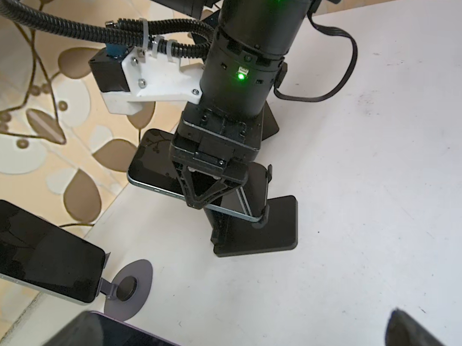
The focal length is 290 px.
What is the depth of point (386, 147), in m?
0.370
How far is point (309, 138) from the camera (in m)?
0.444
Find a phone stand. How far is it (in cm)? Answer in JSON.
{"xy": [126, 291], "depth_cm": 40.7}
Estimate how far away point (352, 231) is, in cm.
32.3
